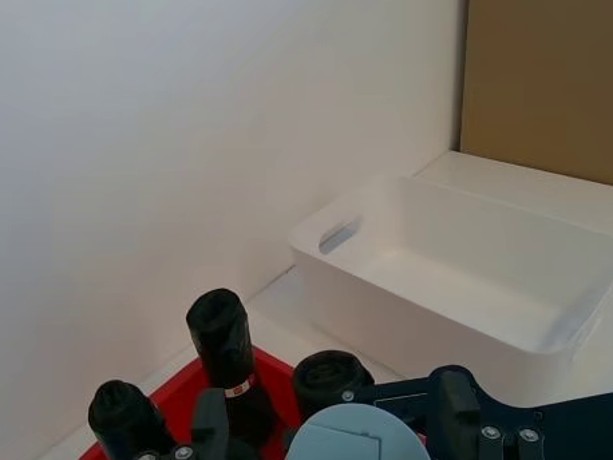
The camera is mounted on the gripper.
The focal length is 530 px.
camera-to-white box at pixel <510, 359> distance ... 411 mm.
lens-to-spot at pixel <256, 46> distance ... 551 mm.
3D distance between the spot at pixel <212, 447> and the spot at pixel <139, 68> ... 382 mm.
